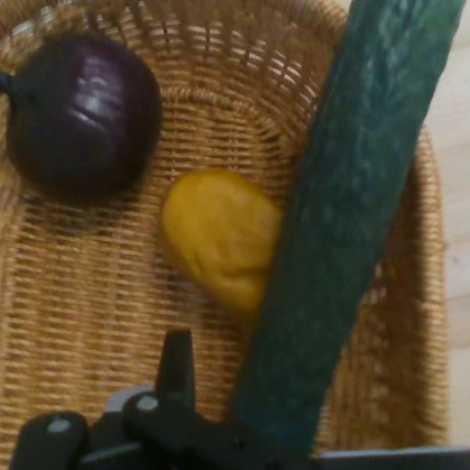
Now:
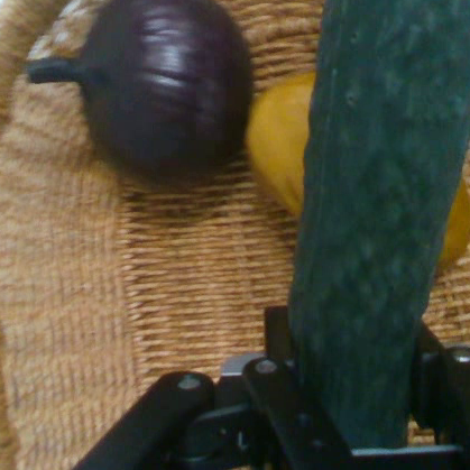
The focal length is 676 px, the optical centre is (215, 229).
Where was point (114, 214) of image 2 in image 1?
[11, 211]
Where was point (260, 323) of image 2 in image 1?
[116, 333]
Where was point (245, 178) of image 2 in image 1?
[132, 208]
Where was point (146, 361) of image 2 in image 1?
[7, 346]
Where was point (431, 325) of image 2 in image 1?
hidden
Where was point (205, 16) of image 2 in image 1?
[133, 75]
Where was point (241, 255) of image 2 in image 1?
[114, 271]
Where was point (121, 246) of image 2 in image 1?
[10, 239]
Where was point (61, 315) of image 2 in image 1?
out of view
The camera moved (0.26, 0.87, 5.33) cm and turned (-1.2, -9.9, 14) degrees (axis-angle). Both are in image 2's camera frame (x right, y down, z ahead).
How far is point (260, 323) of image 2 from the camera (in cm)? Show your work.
In image 1: (116, 333)
Lens distortion: small
Corrected for the turn = (116, 333) rotated by (1.2, 9.9, -14) degrees = (259, 324)
Disparity in x = 259 - 260 = -1 px, too small to triangulate
Depth by eye ≈ 29.6 cm
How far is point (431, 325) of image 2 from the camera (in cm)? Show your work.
In image 1: hidden, so can't triangulate
Depth by eye ≈ 26.7 cm
